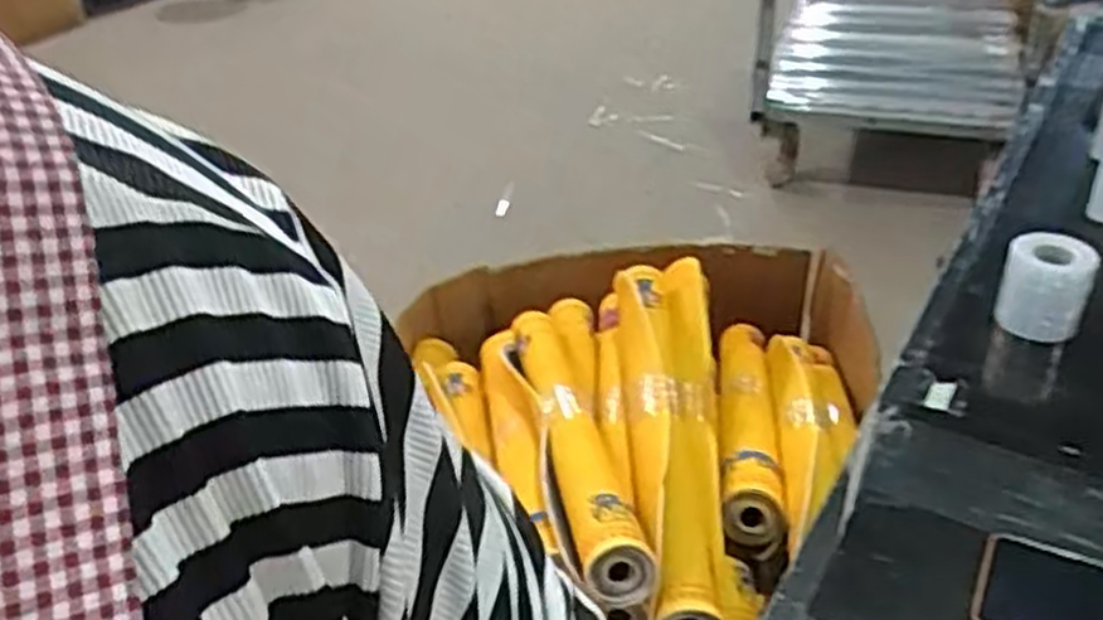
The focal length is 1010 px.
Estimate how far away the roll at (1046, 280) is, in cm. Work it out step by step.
Edge pixels: (1060, 233), (1035, 342)
Actual span ≈ 8.8 cm
Span in pixels = sqrt((1060 - 1035)^2 + (342 - 233)^2) = 112 px
Distance = focal length * actual span / span in pixels = 1010 * 8.8 / 112 = 79.4 cm
